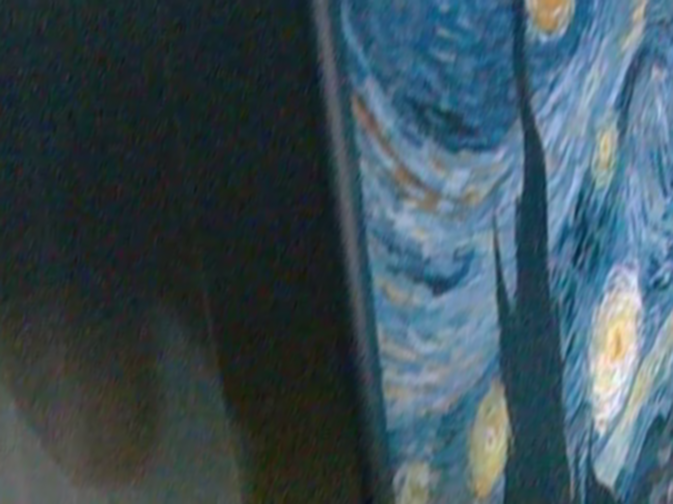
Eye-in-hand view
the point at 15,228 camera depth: 8.5 centimetres
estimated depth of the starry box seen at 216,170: 6.3 centimetres
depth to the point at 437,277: 7.1 centimetres
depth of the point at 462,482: 7.9 centimetres
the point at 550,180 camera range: 8.9 centimetres
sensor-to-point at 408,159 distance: 6.5 centimetres
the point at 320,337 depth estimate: 6.3 centimetres
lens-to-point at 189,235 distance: 6.9 centimetres
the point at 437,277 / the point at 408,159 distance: 1.1 centimetres
